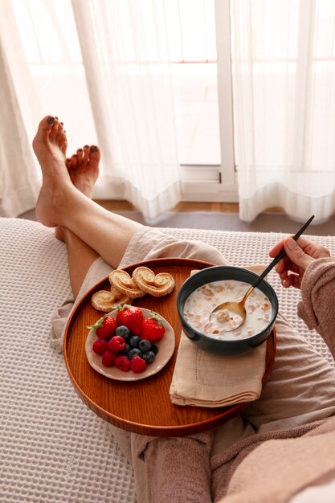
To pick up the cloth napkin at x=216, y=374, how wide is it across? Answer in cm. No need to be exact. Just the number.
16
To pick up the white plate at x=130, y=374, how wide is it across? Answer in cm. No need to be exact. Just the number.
14
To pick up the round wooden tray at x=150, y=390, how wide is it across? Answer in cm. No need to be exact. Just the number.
31
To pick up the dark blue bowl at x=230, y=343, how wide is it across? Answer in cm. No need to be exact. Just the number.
15
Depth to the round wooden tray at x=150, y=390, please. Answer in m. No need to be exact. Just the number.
1.32
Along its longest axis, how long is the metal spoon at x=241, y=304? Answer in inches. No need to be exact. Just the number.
9
